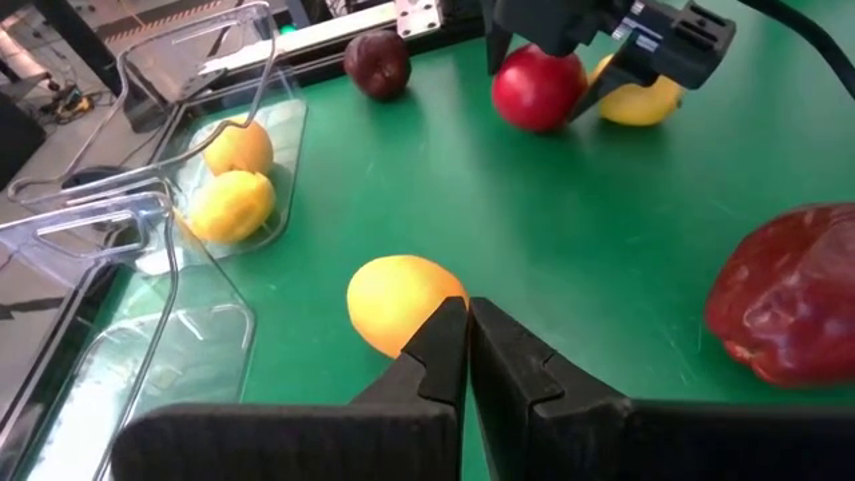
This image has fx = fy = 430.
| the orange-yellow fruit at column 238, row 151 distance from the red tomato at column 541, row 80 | 262 millimeters |
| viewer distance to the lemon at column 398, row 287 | 230 millimeters |
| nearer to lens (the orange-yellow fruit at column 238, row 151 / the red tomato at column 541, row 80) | the red tomato |
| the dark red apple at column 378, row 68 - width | 66 millimeters |
